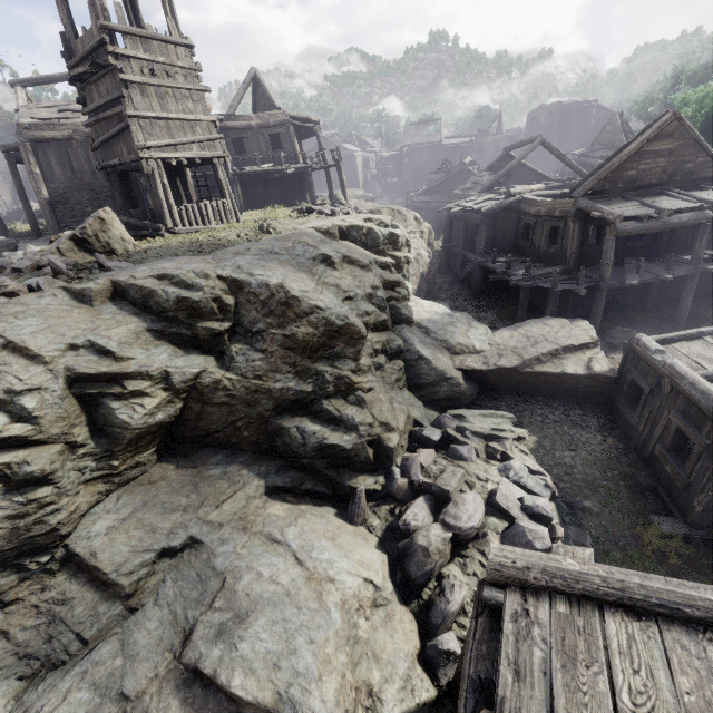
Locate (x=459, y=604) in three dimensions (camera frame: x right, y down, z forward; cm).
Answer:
(195, 470, 676)

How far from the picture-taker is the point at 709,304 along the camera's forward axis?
18.8 meters

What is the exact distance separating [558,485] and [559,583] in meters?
7.30

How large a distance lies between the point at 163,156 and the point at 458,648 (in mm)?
17305

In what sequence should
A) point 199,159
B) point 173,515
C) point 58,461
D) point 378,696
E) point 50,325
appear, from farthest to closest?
point 199,159
point 173,515
point 50,325
point 58,461
point 378,696

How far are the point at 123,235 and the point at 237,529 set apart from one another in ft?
33.3

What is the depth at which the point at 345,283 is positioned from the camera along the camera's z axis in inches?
437

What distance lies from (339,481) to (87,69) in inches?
655

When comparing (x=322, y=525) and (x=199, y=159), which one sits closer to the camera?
(x=322, y=525)

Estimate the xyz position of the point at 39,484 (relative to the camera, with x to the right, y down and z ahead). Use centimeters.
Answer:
(-553, 223, 622)

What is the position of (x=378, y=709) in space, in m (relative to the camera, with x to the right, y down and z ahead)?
(0.34, 5.46, 5.52)

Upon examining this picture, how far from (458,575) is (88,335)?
8957mm

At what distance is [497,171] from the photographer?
28.8 m

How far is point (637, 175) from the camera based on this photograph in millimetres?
16625

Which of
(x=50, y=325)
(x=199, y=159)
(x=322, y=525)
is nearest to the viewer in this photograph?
(x=50, y=325)

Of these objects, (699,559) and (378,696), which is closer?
(378,696)

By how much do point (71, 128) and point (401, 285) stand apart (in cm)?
2014

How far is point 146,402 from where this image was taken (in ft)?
23.8

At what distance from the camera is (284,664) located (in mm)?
5492

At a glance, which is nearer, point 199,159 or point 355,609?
point 355,609

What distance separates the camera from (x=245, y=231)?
1410 centimetres

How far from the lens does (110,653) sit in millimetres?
5922

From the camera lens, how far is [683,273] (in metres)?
15.5
